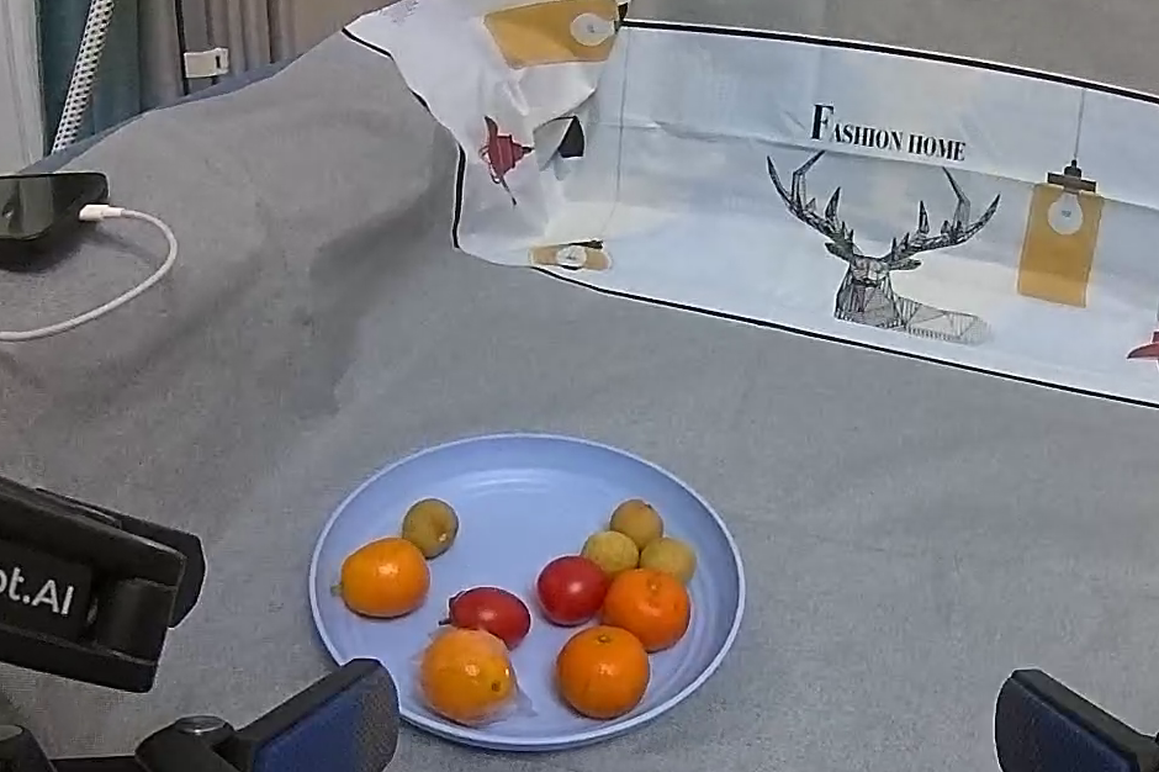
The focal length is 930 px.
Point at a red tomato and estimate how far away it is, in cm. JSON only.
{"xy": [491, 609], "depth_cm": 37.5}
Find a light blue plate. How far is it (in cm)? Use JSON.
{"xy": [532, 498], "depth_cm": 46.1}
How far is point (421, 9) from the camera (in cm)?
62.1
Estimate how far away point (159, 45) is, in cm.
79.2
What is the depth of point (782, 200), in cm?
74.1
